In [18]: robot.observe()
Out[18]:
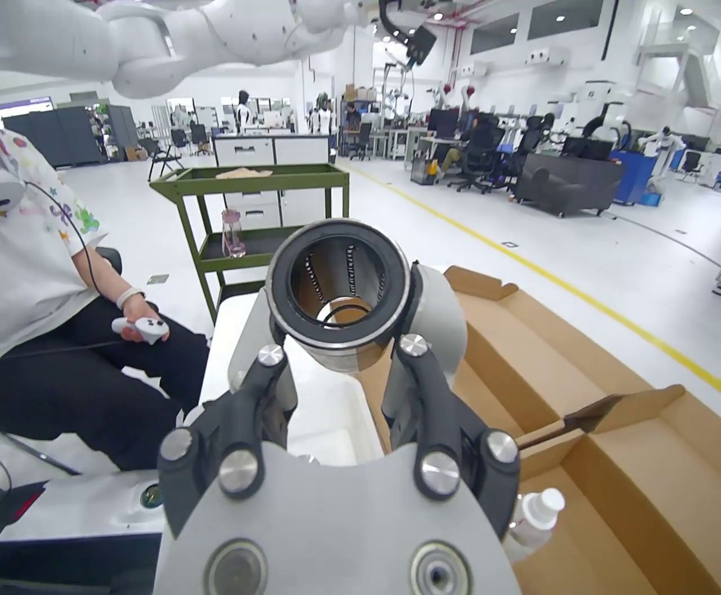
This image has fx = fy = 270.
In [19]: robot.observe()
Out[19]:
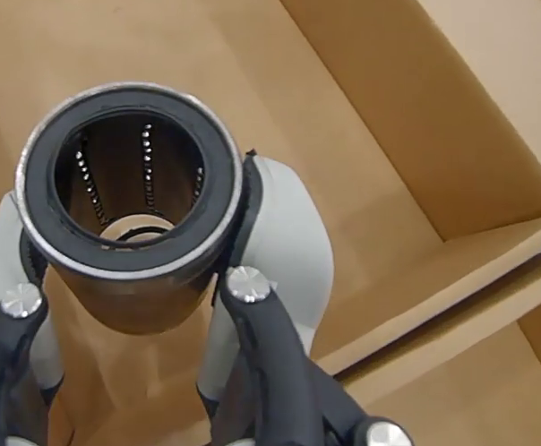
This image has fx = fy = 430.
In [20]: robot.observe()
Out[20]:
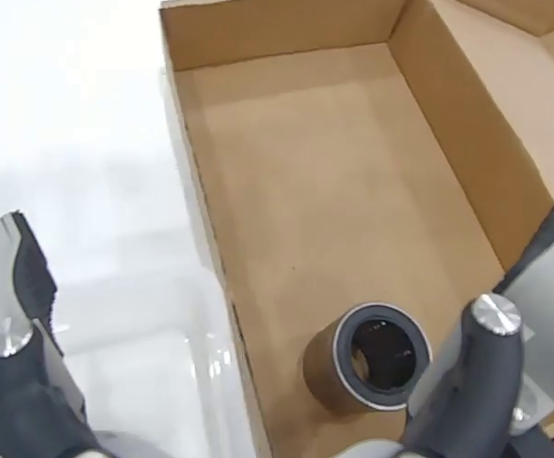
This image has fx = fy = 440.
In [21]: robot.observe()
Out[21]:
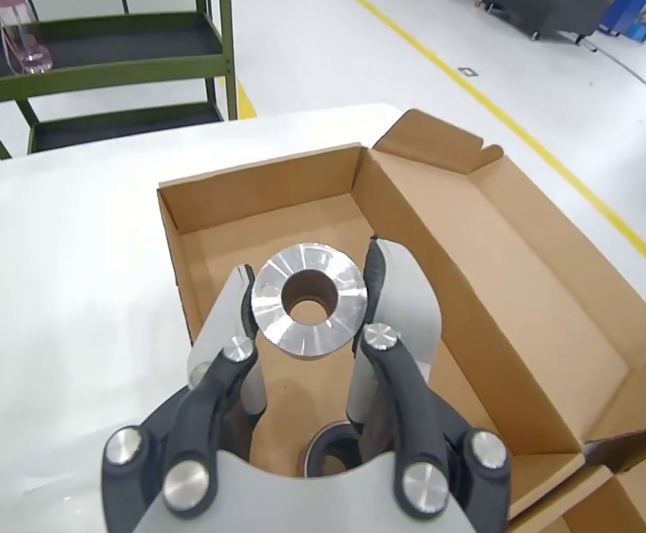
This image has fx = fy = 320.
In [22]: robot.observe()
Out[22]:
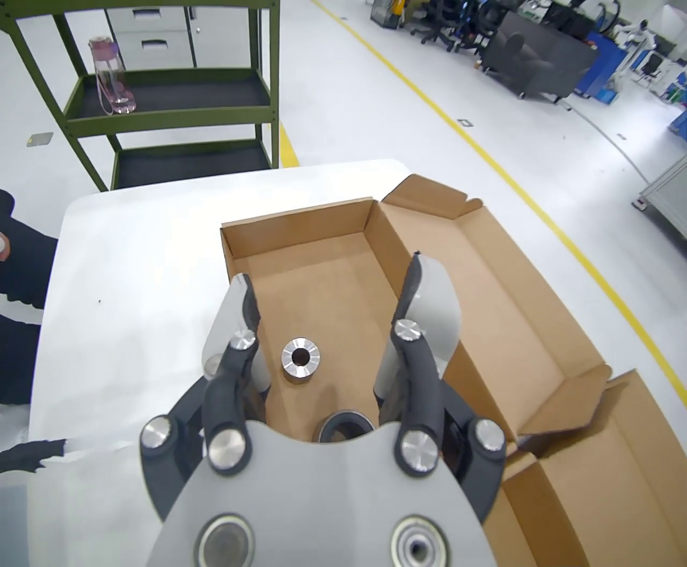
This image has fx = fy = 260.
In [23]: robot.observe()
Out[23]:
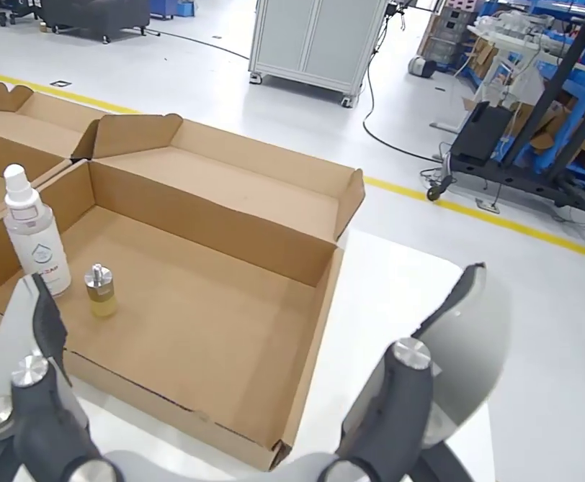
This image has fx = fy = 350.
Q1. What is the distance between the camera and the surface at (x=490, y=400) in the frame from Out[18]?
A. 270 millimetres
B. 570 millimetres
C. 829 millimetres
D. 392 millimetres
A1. D. 392 millimetres

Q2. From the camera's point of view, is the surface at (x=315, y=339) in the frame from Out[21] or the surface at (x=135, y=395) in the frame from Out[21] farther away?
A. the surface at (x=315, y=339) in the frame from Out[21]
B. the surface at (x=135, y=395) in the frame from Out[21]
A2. B. the surface at (x=135, y=395) in the frame from Out[21]

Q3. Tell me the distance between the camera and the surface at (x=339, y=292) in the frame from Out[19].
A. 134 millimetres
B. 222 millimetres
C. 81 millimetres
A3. B. 222 millimetres

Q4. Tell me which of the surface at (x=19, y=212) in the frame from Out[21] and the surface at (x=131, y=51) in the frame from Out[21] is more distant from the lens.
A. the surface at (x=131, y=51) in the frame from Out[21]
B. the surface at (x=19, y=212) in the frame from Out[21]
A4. A. the surface at (x=131, y=51) in the frame from Out[21]

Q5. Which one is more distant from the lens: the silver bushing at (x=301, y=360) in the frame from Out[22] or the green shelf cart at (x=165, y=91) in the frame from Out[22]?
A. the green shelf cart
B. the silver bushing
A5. A. the green shelf cart

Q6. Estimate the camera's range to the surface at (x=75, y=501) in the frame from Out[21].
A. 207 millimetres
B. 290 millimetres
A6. A. 207 millimetres

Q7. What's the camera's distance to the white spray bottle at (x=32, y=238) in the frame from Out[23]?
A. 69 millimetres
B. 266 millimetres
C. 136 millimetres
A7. B. 266 millimetres

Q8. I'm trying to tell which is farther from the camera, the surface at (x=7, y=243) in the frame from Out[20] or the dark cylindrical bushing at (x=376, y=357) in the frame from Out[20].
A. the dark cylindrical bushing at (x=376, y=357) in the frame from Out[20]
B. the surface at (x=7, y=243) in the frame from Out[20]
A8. A. the dark cylindrical bushing at (x=376, y=357) in the frame from Out[20]

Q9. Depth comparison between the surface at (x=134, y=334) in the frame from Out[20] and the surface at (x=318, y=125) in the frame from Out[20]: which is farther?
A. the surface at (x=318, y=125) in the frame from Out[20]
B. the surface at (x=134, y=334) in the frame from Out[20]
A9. A. the surface at (x=318, y=125) in the frame from Out[20]

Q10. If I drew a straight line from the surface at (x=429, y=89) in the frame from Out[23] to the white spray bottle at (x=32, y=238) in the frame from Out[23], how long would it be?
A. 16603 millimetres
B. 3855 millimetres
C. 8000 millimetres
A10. B. 3855 millimetres

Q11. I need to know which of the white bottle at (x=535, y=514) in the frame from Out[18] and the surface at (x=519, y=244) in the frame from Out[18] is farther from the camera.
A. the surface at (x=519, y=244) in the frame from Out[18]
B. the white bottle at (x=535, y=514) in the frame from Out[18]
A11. A. the surface at (x=519, y=244) in the frame from Out[18]

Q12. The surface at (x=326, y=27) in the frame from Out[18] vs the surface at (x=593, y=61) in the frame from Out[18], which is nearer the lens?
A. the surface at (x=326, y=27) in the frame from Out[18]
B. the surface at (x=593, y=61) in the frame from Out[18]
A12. A. the surface at (x=326, y=27) in the frame from Out[18]

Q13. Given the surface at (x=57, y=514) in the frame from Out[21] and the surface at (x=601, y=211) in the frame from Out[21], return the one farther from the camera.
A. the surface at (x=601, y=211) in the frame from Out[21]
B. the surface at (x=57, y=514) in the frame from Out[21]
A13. A. the surface at (x=601, y=211) in the frame from Out[21]

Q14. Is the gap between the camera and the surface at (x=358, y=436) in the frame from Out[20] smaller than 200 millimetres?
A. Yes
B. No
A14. B. No

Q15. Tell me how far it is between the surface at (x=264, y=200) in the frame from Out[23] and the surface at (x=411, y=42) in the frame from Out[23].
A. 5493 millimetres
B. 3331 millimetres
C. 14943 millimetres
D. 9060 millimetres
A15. A. 5493 millimetres

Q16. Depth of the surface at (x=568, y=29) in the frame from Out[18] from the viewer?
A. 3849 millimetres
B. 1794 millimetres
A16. A. 3849 millimetres

